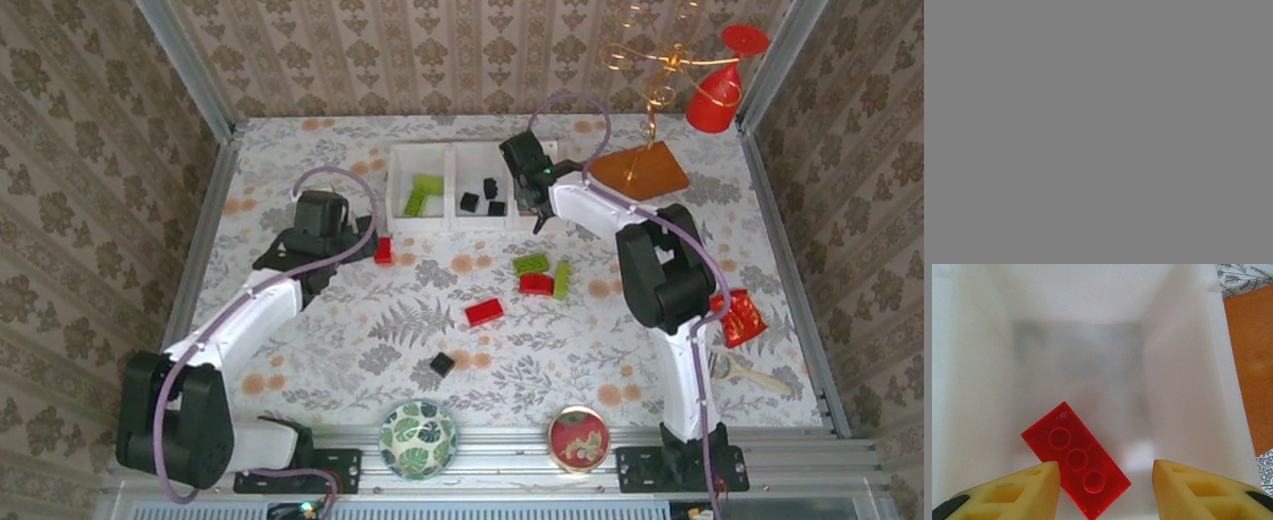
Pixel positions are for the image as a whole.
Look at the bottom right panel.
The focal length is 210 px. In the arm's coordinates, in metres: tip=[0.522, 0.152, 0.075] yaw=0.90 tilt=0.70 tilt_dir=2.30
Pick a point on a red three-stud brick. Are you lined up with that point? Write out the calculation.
Red three-stud brick: pixel (1076, 464)
Going straight down, the gripper lands at: (1099, 465)
Error right in the picture ≈ -0.013 m
Error up in the picture ≈ 0.001 m
Picture right, in the arm's axes = (cos(yaw), sin(yaw)) = (cos(0.90), sin(0.90)) = (0.622, 0.783)
Picture up, in the arm's axes = (-sin(yaw), cos(yaw)) = (-0.783, 0.622)
Move = error right · picture right + error up · picture up = -0.013 · (0.622, 0.783) + 0.001 · (-0.783, 0.622) = (-0.009, -0.010) m
New position = tip + move = (0.522, 0.152) + (-0.009, -0.010) = (0.513, 0.142) m
Length of the move = √((-0.009)² + (-0.010)²) = 0.013 m
Lined up (within 0.02 m)? 0.013 < 0.02, so yes
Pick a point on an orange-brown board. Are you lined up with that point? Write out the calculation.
Orange-brown board: pixel (1249, 371)
Going straight down, the gripper lands at: (1099, 465)
Error right in the picture ≈ 0.119 m
Error up in the picture ≈ 0.064 m
Picture right, in the arm's axes = (cos(yaw), sin(yaw)) = (cos(0.90), sin(0.90)) = (0.622, 0.783)
Picture up, in the arm's axes = (-sin(yaw), cos(yaw)) = (-0.783, 0.622)
Move = error right · picture right + error up · picture up = 0.119 · (0.622, 0.783) + 0.064 · (-0.783, 0.622) = (0.024, 0.133) m
New position = tip + move = (0.522, 0.152) + (0.024, 0.133) = (0.546, 0.285) m
Length of the move = √(0.024² + 0.133²) = 0.135 m
Lined up (within 0.02 m)? 0.135 ≥ 0.02, so no
